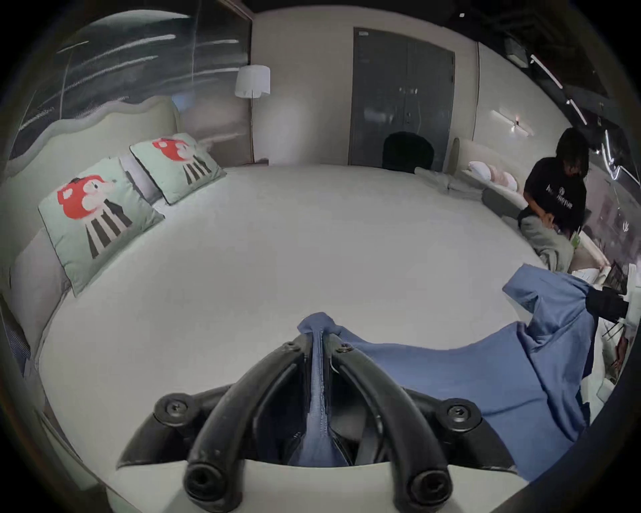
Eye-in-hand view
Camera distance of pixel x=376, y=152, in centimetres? Approx. 228.6 cm.
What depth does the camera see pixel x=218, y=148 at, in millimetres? Approx. 1617 mm.
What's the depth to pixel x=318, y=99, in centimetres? Approx. 187.3 cm.
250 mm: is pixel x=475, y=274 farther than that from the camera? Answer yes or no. Yes.
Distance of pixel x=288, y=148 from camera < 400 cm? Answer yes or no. Yes.
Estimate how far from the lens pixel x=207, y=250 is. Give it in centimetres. Approx. 38.1 cm.
